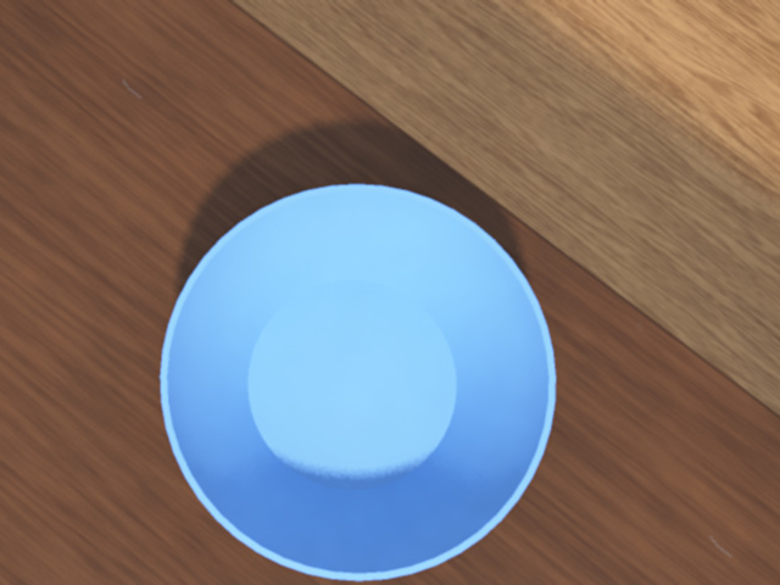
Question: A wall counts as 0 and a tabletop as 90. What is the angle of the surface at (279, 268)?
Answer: 34°

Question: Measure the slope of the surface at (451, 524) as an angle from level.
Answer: 62°

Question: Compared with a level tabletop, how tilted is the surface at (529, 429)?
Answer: 65°

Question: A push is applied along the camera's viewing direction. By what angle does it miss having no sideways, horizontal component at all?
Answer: 10°

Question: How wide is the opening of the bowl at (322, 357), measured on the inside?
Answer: 14.6 cm

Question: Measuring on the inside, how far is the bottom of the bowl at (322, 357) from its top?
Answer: 4.7 cm

